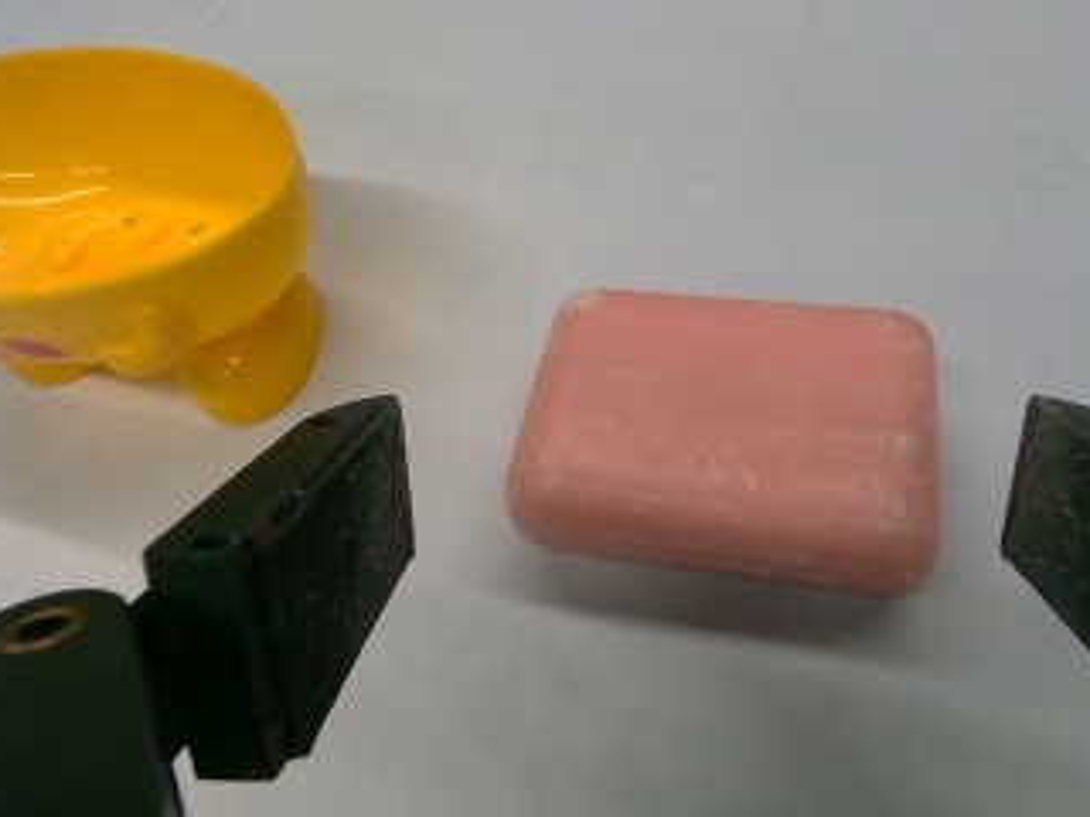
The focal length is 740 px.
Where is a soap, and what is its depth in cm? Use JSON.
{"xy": [730, 434], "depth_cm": 13.1}
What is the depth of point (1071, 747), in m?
0.127
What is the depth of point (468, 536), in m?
0.159
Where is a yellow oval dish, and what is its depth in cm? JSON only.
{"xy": [117, 209], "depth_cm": 19.1}
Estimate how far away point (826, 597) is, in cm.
14.4
